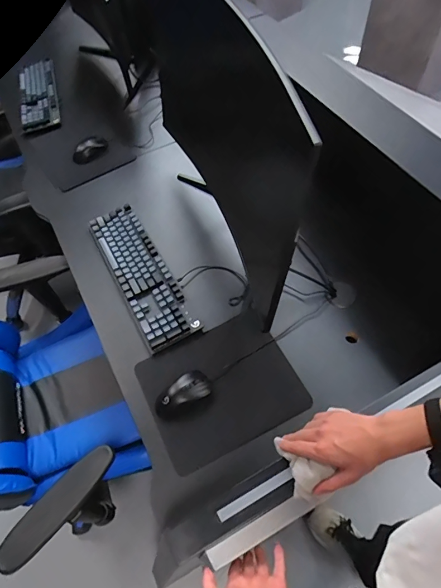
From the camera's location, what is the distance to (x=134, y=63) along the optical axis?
1.454 m

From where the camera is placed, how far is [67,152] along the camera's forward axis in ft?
3.904

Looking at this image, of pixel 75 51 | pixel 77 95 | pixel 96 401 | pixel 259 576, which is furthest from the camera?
pixel 75 51

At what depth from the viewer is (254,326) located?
2.823 ft

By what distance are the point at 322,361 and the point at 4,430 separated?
754 mm

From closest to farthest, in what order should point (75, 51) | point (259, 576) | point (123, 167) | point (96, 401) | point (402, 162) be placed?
point (259, 576) → point (402, 162) → point (96, 401) → point (123, 167) → point (75, 51)

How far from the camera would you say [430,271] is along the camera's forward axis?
820 millimetres

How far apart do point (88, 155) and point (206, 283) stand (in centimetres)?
54.1

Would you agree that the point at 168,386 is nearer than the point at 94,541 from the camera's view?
Yes

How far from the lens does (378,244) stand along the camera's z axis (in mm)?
862

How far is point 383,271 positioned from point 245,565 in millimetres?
632

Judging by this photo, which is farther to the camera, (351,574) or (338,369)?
(351,574)

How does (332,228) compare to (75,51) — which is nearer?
(332,228)

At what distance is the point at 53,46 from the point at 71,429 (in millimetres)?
1359

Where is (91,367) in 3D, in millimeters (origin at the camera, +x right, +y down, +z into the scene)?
(-335, 192, 1042)

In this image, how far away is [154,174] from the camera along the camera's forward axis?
3.784ft

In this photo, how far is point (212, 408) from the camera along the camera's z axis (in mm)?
794

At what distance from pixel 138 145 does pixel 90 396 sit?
75.1 centimetres

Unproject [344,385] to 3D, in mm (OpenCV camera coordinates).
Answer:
(278, 204, 897)

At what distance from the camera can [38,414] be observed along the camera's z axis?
995 mm

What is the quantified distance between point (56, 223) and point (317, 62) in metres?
0.743

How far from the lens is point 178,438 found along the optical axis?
77.7 cm

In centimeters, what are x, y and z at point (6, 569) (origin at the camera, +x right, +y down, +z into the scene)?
(-37.2, 47.9, 69.7)
